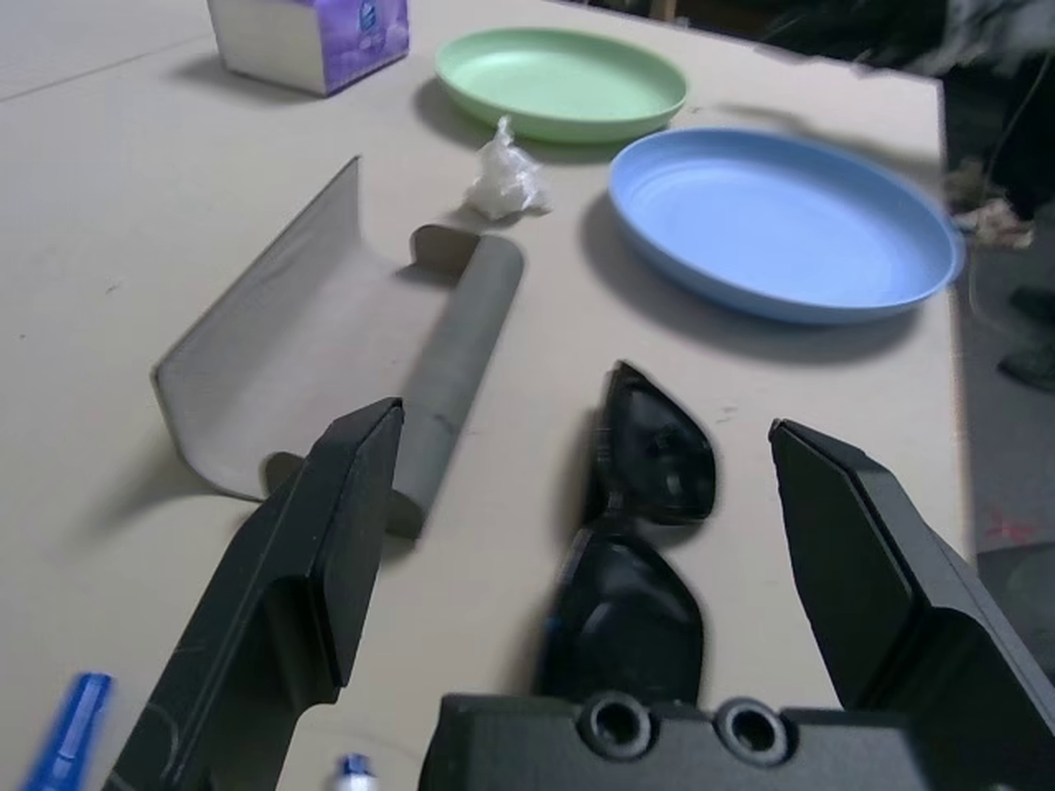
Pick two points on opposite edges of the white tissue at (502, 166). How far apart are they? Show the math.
True size ≈ 4.2 cm
Endpoints: (496, 134), (511, 214)
Size in the image = sqrt((511 - 496)^2 + (214 - 134)^2) = 81 px
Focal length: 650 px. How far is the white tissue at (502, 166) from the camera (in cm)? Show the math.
Distance from the camera = focal length * true size / size in the image = 650 * 4.2 / 81 = 33.7 cm
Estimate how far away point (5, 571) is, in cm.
19.4
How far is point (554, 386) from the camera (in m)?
0.274
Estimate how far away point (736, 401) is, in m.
0.279
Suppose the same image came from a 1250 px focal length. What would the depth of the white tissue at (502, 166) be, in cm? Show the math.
Distance from the camera = focal length * true size / size in the image = 1250 * 4.2 / 81 = 64.8 cm
